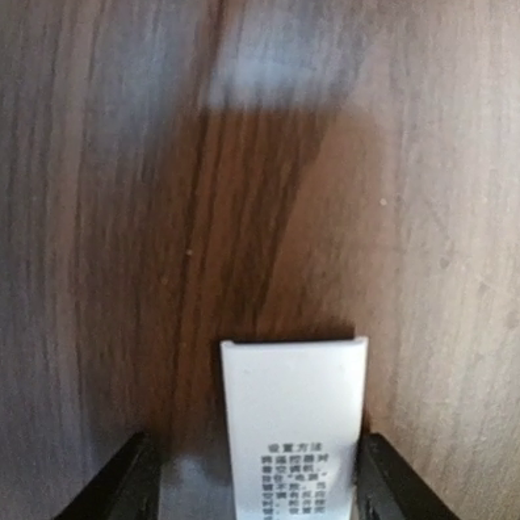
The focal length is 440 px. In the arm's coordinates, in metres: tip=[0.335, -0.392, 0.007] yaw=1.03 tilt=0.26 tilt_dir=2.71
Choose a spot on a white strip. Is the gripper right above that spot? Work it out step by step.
White strip: at (296, 395)
Going straight down, the gripper lands at: (257, 455)
Offset right in the picture ≈ 0.009 m
Offset up in the picture ≈ 0.020 m
Picture right, in the arm's axes = (cos(yaw), sin(yaw)) = (cos(1.03), sin(1.03)) = (0.515, 0.857)
Picture up, in the arm's axes = (-sin(yaw), cos(yaw)) = (-0.857, 0.515)
Move = offset right * picture right + offset up * picture up = 0.009 * (0.515, 0.857) + 0.020 * (-0.857, 0.515) = (-0.013, 0.018) m
Target = tip + move = (0.335, -0.392) + (-0.013, 0.018) = (0.322, -0.374) m
Distance to move = sqrt((-0.013)^2 + 0.018^2) = 0.022 m
Lined up (within 0.02 m)? 0.022 >= 0.02, so no
